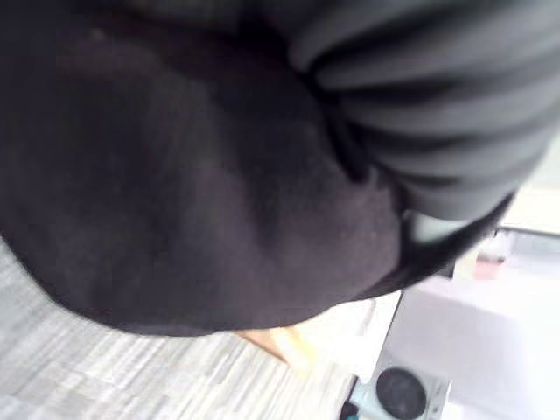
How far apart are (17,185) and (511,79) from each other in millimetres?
139

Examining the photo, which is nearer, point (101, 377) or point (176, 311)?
point (176, 311)

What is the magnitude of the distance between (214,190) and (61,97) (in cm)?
5.3

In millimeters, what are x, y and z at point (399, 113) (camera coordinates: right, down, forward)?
(27, -25, 63)

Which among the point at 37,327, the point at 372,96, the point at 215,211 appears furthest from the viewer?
the point at 37,327

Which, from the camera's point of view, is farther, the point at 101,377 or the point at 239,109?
the point at 101,377

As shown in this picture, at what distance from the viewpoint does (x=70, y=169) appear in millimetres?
84

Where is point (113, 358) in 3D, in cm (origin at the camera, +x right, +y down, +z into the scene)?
(-43.7, 35.0, 66.3)

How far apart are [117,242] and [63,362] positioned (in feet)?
2.325

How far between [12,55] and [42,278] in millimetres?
75

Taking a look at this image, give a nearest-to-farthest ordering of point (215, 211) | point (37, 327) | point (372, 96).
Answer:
point (372, 96)
point (215, 211)
point (37, 327)

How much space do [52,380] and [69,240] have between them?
0.718 metres

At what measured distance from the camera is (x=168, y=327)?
10.4 cm

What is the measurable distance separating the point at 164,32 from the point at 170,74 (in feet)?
0.052

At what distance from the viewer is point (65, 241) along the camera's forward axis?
0.092 m

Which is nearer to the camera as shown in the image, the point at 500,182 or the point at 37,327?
the point at 500,182

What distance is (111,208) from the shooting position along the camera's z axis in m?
0.089

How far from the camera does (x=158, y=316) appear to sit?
3.90 inches

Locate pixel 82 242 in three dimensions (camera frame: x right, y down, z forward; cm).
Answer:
(-7.1, 0.8, 9.2)

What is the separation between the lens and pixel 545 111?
0.064m

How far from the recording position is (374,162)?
93 mm

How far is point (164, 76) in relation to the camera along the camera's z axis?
8.2 centimetres

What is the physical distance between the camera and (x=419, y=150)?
6.6 cm
